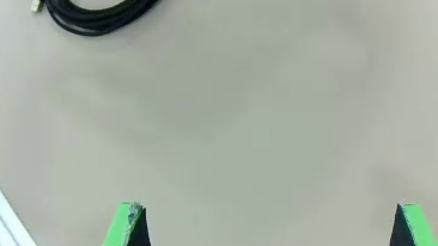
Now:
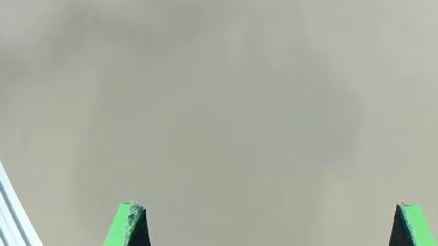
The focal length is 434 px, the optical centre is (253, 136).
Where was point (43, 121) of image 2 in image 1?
out of view
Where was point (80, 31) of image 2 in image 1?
[172, 186]
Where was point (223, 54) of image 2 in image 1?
[364, 211]
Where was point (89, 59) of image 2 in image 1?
[196, 226]
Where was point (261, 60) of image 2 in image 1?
hidden
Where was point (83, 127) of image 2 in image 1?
out of view
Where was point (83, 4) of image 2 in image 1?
[162, 142]
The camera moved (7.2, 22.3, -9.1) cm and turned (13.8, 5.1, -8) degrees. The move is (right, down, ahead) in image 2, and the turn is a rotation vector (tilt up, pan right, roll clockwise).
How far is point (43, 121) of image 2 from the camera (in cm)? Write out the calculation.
In image 1: out of view, so can't triangulate
Depth by eye ≈ 38.6 cm
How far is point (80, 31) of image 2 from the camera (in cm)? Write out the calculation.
In image 1: (172, 186)
Lens distortion: too large to triangulate
Depth by eye ≈ 42.2 cm
